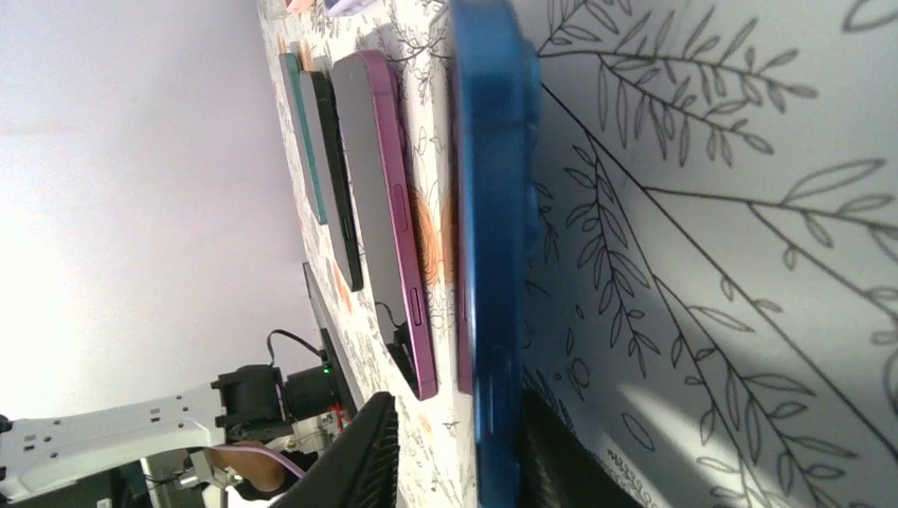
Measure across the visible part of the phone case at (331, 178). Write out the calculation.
Physical span ≈ 14.8 cm
Edge pixels: (312, 71), (351, 290)
Span in pixels = √((351 - 312)² + (290 - 71)²) = 222 px
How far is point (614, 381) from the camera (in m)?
0.086
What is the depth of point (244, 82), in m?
0.699
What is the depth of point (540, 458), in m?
0.073
